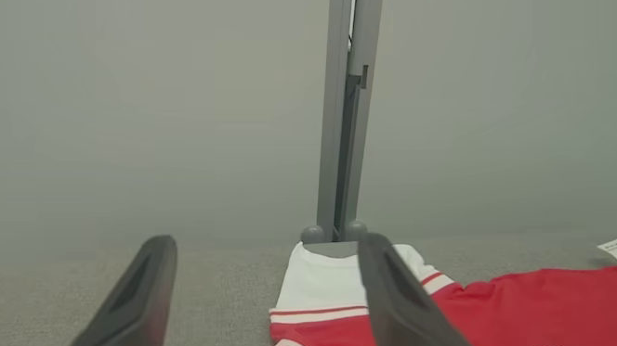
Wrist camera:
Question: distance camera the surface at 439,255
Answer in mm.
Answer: 466 millimeters

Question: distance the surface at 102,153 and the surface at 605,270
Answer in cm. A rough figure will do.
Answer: 66 centimeters

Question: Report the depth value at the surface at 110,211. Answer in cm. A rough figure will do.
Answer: 72 centimeters

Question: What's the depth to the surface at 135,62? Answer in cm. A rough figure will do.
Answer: 65 centimeters

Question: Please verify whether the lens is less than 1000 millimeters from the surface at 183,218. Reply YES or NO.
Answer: YES

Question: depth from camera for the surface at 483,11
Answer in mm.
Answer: 705 millimeters

